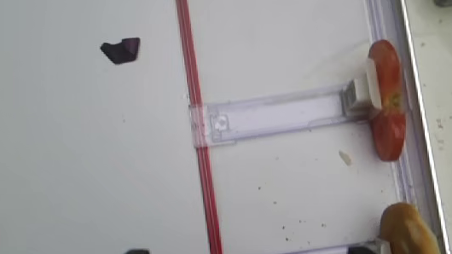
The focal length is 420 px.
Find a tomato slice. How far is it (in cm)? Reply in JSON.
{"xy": [387, 124], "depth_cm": 31.0}
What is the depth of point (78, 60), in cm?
38.2
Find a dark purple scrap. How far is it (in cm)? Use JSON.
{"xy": [122, 52], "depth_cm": 37.9}
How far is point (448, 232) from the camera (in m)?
0.350
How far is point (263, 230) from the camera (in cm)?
36.2
